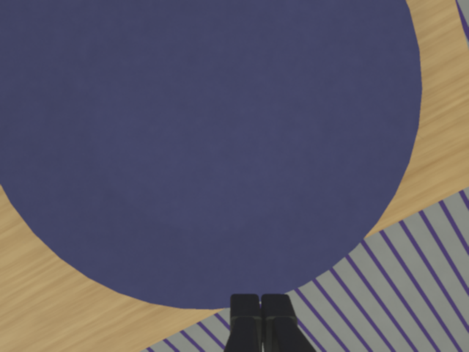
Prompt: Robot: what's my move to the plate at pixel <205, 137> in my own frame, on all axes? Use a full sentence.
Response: The move is 2.8 centimeters left, 6.7 centimeters up and 8.3 centimeters forward.

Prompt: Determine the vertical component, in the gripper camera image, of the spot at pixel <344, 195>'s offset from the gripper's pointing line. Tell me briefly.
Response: It's 2.9 centimeters up.

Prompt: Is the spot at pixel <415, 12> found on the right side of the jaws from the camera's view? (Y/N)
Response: Y.

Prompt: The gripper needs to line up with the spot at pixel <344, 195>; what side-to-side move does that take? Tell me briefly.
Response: About 6.4 centimeters right.

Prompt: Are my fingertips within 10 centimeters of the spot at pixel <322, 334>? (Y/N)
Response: N.

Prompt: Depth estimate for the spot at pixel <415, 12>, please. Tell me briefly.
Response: The spot at pixel <415, 12> sits about 17.7 centimeters away.

